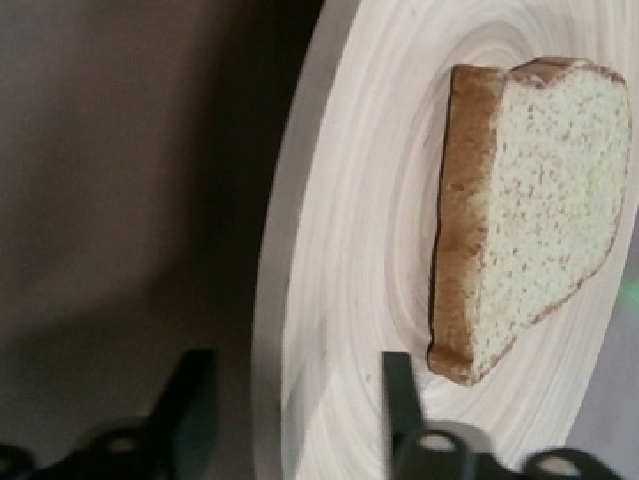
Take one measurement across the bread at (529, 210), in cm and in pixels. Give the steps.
Physical size ≈ 11.4 cm
Opposite edges: (516, 337), (546, 59)
Size in the image = √((546 − 516)² + (337 − 59)²) = 280 px
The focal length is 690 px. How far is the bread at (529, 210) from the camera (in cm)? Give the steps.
Distance from the camera = focal length × physical size ÷ size in the image = 690 × 11.4 ÷ 280 = 28.1 cm
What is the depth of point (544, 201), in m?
0.28
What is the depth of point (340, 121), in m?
0.14
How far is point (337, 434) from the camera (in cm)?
19.4
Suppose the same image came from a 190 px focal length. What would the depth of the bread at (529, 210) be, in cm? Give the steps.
Distance from the camera = focal length × physical size ÷ size in the image = 190 × 11.4 ÷ 280 = 7.7 cm
